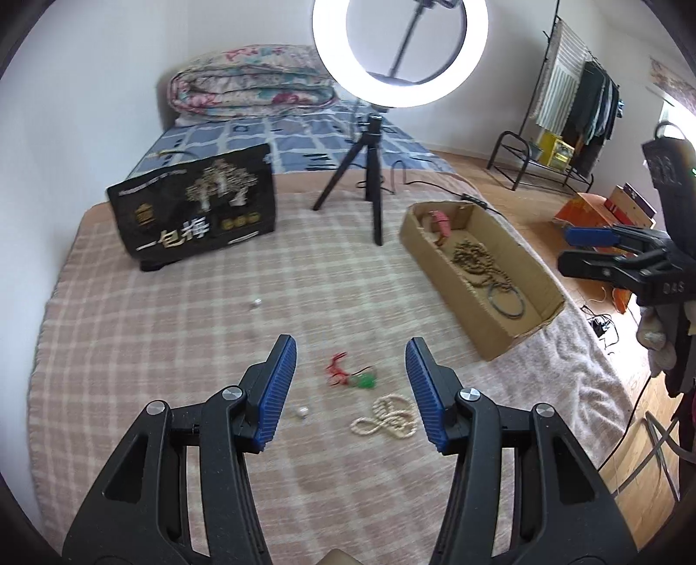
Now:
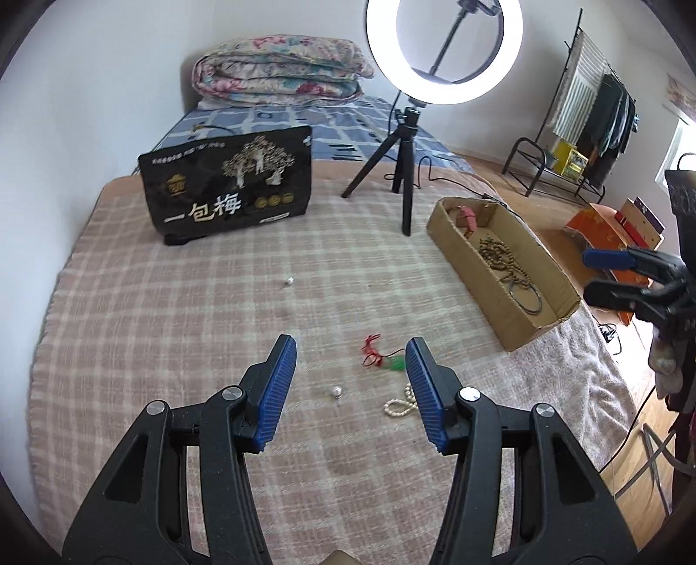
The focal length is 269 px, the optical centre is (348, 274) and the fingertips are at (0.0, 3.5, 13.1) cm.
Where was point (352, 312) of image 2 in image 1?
[318, 331]
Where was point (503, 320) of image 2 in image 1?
[480, 328]
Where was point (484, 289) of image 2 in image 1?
[458, 297]
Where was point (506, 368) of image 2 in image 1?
[484, 379]
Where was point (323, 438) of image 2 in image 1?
[291, 458]
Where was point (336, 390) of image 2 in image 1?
[302, 411]
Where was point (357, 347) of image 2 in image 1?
[323, 366]
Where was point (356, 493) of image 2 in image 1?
[326, 510]
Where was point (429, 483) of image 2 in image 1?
[402, 499]
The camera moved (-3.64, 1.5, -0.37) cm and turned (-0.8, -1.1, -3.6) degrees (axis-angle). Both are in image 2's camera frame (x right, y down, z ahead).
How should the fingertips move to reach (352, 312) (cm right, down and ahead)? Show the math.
In image 1: (318, 331)
Lens distortion: small
With the camera's turn undone = (318, 331) rotated by (0.8, 1.1, 3.6) degrees = (320, 325)
Parallax in x = 320 - 352 = -32 px
Pixels from centre = 320 - 348 = -28 px
Depth = (focal length · move right - pixels from centre · move ahead) / parallax = (269 · (-3.64) - (-28) · (-0.37)) / (-32) = (-979.16 - 10.36) / (-32) = -989.52 / (-32) = 30.9 cm
Right of the camera = (x - centre x) · depth / focal length = (352 - 348) · 30.9 / 269 = 0.5 cm
Down from the camera = (y - centre y) · depth / focal length = (312 - 274) · 30.9 / 269 = 4.4 cm
Offset = (right, down, depth) - fingertips = (0.5, 4.4, 30.9) - (0.0, 3.5, 13.1) = (0.5, 0.9, 17.8) cm
Is that point where the fingertips would close? no
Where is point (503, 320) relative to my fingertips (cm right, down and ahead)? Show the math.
In image 1: (480, 328)
Lens distortion: too large to triangulate
Depth ≈ 29.8 cm
Right of the camera ≈ 19.7 cm
Down from the camera ≈ 5.8 cm
Offset = (right, down, depth) - fingertips = (19.7, 5.8, 29.8) - (0.0, 3.5, 13.1) = (19.7, 2.3, 16.7) cm
Is that point where the fingertips would close? no
